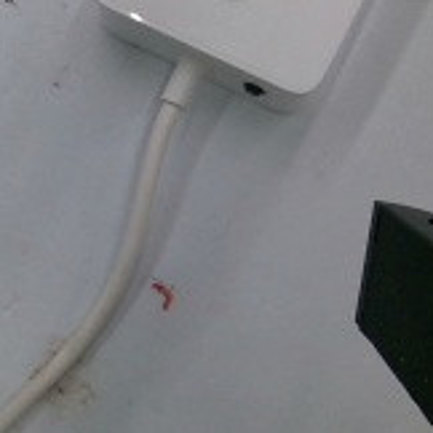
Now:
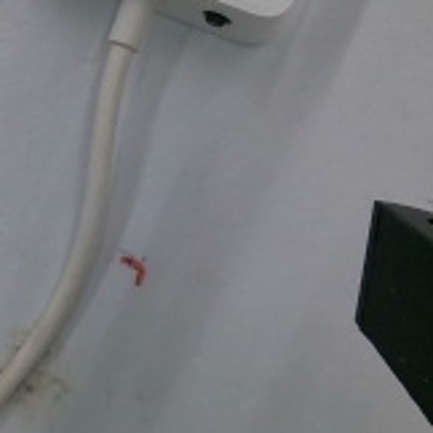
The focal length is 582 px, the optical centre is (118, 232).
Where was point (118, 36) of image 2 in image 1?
[170, 95]
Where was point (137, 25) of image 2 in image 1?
[187, 87]
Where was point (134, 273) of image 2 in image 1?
[163, 299]
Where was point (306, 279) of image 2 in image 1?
[313, 319]
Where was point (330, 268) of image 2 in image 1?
[335, 312]
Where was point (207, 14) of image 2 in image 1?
[246, 85]
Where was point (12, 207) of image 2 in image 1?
[63, 230]
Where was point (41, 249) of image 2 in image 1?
[84, 269]
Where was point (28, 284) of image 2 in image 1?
[69, 298]
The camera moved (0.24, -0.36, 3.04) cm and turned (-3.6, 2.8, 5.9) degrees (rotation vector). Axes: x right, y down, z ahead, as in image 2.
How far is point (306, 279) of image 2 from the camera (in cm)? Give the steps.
Same point in image 1: (313, 319)
Lens distortion: small
With the camera's turn undone = (313, 319) rotated by (3.6, -2.8, -5.9) degrees = (287, 262)
Disparity in x = 287 - 306 = -19 px
Pixels from centre = 287 - 118 = 169 px
Depth = (focal length × move right - pixels from centre × move ahead) / disparity = (582 × 0.24 - 169 × 3.04) / (-19) = (139.68 - 513.76) / (-19) = -374.08 / (-19) = 19.7 cm
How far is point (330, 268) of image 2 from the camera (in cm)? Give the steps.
Same point in image 1: (335, 312)
Lens distortion: small
With the camera's turn undone = (335, 312) rotated by (3.6, -2.8, -5.9) degrees = (307, 253)
Disparity in x = 307 - 330 = -23 px
Pixels from centre = 307 - 118 = 189 px
Depth = (focal length × move right - pixels from centre × move ahead) / disparity = (582 × 0.24 - 189 × 3.04) / (-23) = (139.68 - 574.56) / (-23) = -434.88 / (-23) = 18.9 cm
